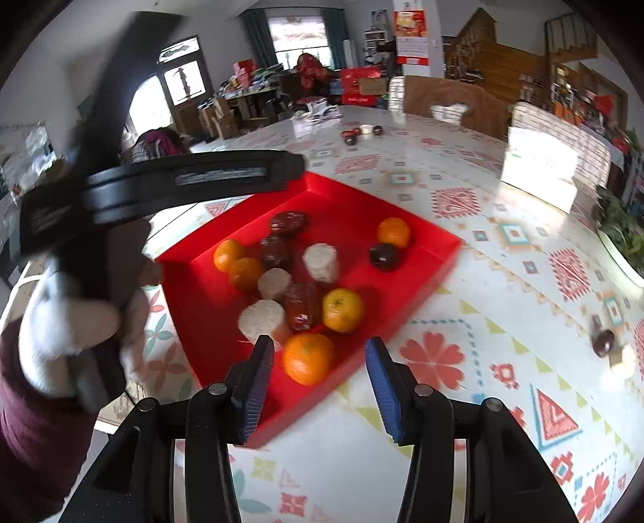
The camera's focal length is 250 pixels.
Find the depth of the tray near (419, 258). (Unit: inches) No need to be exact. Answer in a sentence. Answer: Seen from the camera, the tray near (419, 258) lies at a depth of 9 inches.
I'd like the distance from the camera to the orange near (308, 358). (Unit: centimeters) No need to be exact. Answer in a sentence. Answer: Relative to the camera, the orange near (308, 358) sits at a depth of 15 centimeters.
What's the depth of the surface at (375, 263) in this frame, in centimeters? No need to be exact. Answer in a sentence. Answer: From the viewpoint of this photo, the surface at (375, 263) is 21 centimeters away.
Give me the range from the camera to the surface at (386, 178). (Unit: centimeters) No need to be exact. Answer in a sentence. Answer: The distance between the lens and the surface at (386, 178) is 34 centimeters.
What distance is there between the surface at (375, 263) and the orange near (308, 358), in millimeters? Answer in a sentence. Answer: The direct distance between the surface at (375, 263) and the orange near (308, 358) works out to 107 millimeters.
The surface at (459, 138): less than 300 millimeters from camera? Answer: Nope.
